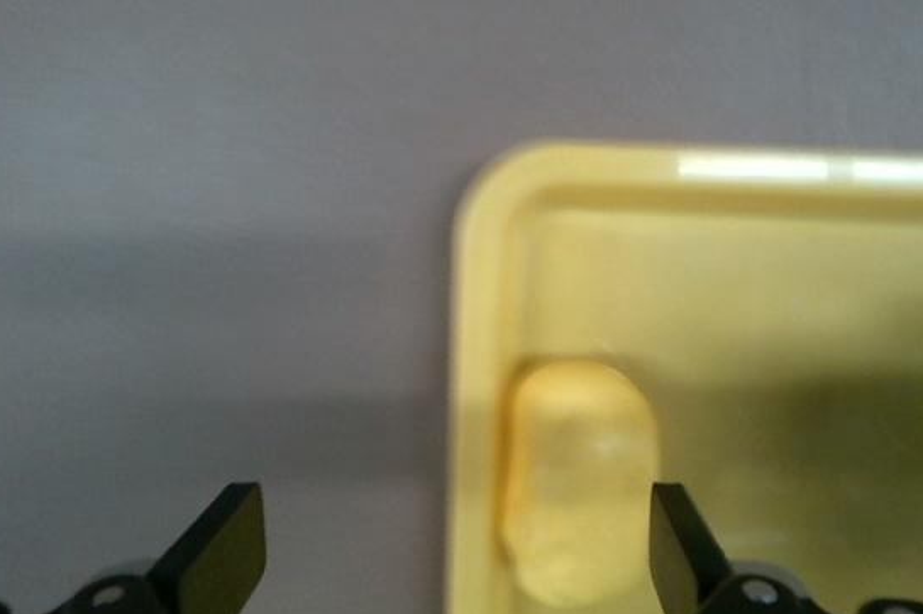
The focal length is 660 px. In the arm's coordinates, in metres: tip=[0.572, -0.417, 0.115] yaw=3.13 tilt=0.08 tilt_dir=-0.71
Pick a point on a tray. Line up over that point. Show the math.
Tray: pixel (798, 305)
Where the gripper would land: (492, 420)
Gap right in the picture ≈ 0.129 m
Gap up in the picture ≈ 0.045 m
Picture right, in the arm's axes = (cos(yaw), sin(yaw)) = (cos(3.13), sin(3.13)) = (-1.000, 0.012)
Picture up, in the arm's axes = (-sin(yaw), cos(yaw)) = (-0.012, -1.000)
Move = gap right × picture right + gap up × picture up = 0.129 × (-1.000, 0.012) + 0.045 × (-0.012, -1.000) = (-0.130, -0.043) m
New position = tip + move = (0.572, -0.417) + (-0.130, -0.043) = (0.442, -0.460) m
Distance to move = √((-0.130)² + (-0.043)²) = 0.137 m
Lined up before the move (within 0.02 m)? 0.137 ≥ 0.02, so no
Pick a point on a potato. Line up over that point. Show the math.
Potato: pixel (574, 499)
Where the gripper would land: (492, 420)
Gap right in the picture ≈ 0.033 m
Gap up in the picture ≈ -0.030 m
Picture right, in the arm's axes = (cos(yaw), sin(yaw)) = (cos(3.13), sin(3.13)) = (-1.000, 0.012)
Picture up, in the arm's axes = (-sin(yaw), cos(yaw)) = (-0.012, -1.000)
Move = gap right × picture right + gap up × picture up = 0.033 × (-1.000, 0.012) + (-0.030) × (-0.012, -1.000) = (-0.033, 0.030) m
New position = tip + move = (0.572, -0.417) + (-0.033, 0.030) = (0.539, -0.387) m
Distance to move = √((-0.033)² + 0.030²) = 0.045 m
Lined up before the move (within 0.02 m)? 0.045 ≥ 0.02, so no
